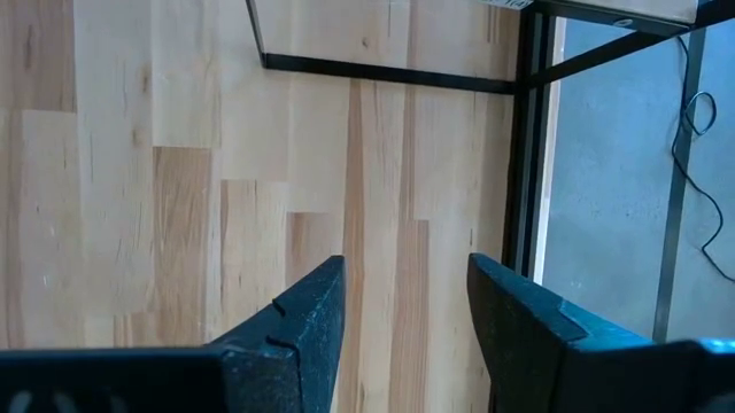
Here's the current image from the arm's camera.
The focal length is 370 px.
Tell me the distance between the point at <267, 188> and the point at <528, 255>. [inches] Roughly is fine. 9
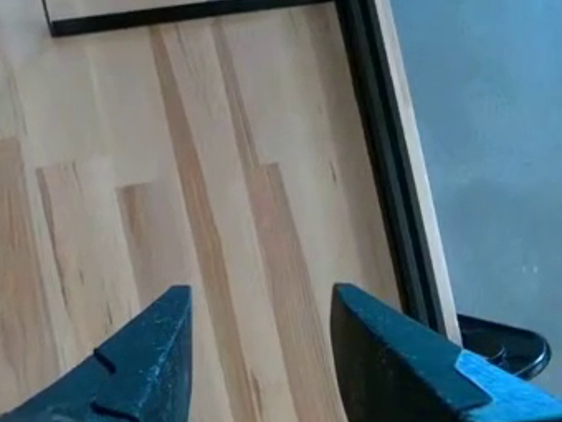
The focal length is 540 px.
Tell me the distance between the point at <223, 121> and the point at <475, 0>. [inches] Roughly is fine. 55
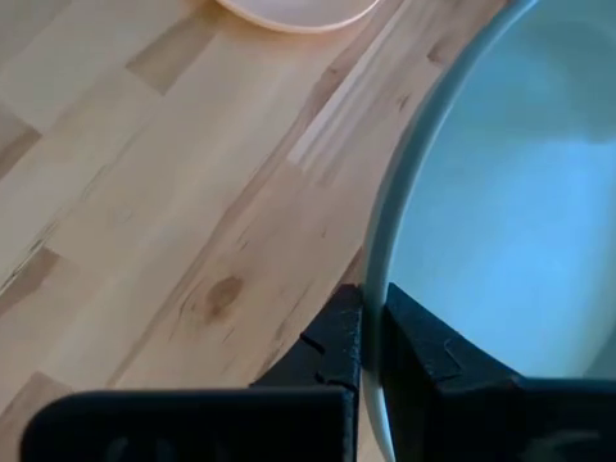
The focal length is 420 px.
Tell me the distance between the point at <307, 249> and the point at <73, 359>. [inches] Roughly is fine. 7
